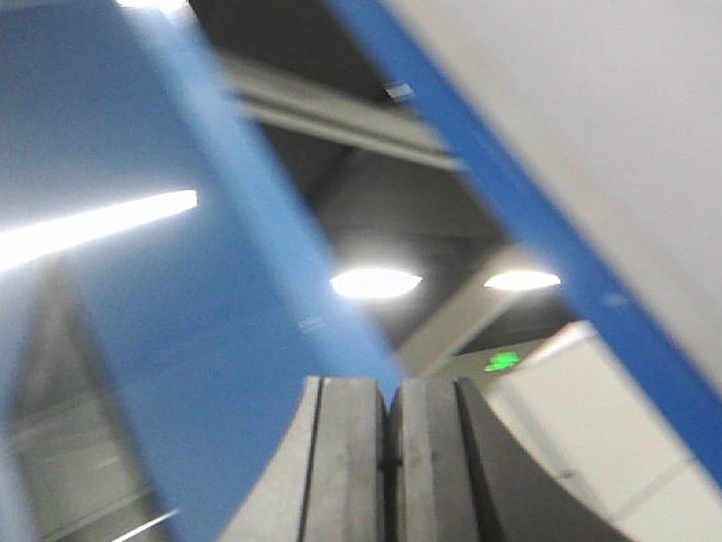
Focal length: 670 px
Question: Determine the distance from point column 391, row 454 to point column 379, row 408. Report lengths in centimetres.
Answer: 1.1 centimetres.

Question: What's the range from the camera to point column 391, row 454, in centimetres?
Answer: 9.4 centimetres.

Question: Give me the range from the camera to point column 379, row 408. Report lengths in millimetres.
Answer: 104 millimetres.

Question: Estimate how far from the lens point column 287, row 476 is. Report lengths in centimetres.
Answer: 9.1 centimetres.

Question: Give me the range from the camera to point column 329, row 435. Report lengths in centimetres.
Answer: 9.8 centimetres.

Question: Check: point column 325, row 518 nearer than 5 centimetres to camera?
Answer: No.

